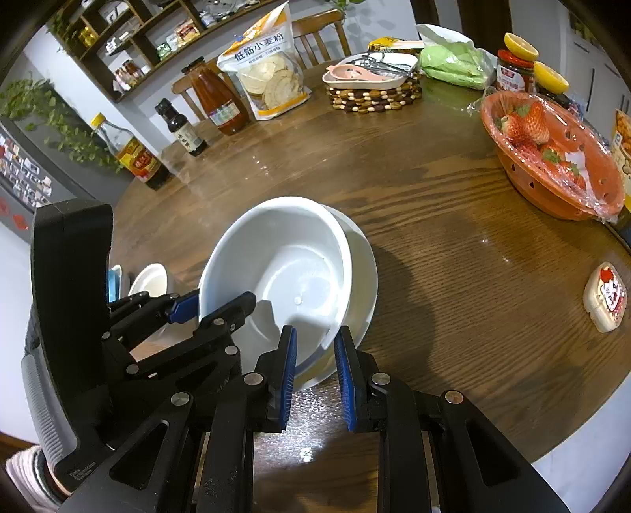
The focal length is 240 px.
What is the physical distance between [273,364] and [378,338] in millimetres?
110

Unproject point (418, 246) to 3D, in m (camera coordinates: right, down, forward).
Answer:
(0.092, -0.021, 0.198)

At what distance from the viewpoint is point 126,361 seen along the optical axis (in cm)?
8.8

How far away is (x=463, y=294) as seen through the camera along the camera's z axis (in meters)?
0.167

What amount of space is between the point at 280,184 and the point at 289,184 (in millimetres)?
13

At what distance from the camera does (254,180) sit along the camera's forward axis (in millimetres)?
320

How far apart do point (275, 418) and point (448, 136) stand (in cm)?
33.1

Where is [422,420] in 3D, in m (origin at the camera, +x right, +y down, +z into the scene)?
(0.037, 0.051, 0.065)

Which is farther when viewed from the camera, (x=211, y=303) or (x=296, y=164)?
(x=296, y=164)

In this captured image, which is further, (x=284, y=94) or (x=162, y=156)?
(x=162, y=156)

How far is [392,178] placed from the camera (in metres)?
0.239

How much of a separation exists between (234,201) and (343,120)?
20.2cm

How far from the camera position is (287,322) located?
17.2 cm

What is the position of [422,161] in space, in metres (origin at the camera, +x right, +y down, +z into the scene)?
(0.123, -0.122, 0.235)

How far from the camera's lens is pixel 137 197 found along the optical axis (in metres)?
0.512

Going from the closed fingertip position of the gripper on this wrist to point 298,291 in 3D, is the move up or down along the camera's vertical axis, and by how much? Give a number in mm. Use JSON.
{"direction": "up", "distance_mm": 21}

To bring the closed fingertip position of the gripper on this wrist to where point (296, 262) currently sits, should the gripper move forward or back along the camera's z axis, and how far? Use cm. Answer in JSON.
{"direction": "forward", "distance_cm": 5.5}

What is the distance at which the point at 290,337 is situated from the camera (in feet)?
0.353

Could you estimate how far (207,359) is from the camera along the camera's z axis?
109 millimetres

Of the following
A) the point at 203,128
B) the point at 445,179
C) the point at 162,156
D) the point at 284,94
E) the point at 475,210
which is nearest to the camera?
the point at 475,210

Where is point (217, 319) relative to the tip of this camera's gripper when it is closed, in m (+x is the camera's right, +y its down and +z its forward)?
(-0.060, -0.006, 0.011)

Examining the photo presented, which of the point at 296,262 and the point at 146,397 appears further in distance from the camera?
the point at 296,262

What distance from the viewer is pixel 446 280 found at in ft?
0.580

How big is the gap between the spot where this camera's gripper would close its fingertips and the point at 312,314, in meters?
0.036

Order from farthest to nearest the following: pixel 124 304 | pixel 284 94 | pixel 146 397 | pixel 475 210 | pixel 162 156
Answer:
1. pixel 162 156
2. pixel 284 94
3. pixel 475 210
4. pixel 124 304
5. pixel 146 397

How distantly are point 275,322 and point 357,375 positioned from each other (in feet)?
0.345

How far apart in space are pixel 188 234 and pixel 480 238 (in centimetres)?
36.5
